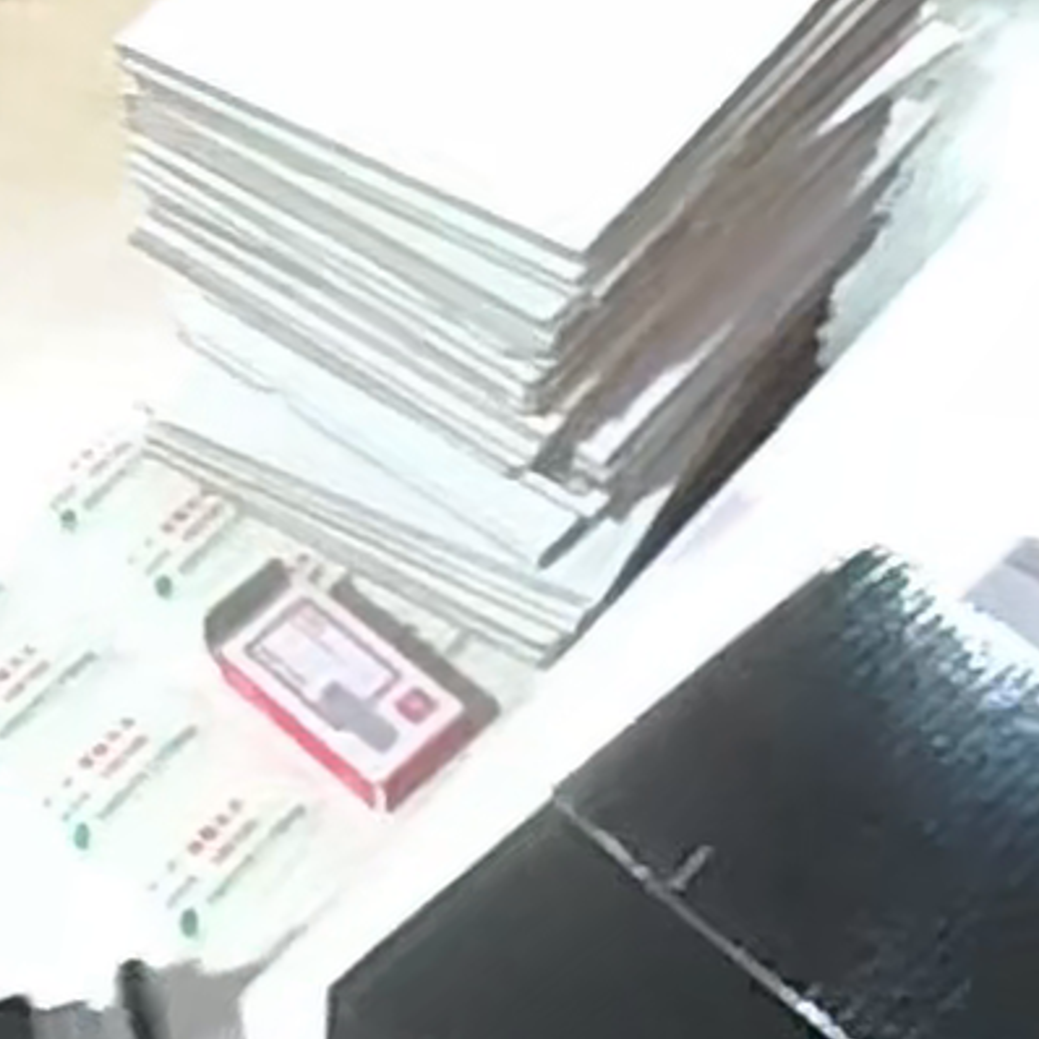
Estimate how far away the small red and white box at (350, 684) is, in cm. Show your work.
Edge pixels: (233, 588), (443, 767)
True size ≈ 8.3 cm
Apparent size = √((443 − 233)² + (767 − 588)²) = 276 px
Focal length ≈ 2090 px
Depth = focal length × true size / apparent size = 2090 × 8.3 / 276 = 62.9 cm
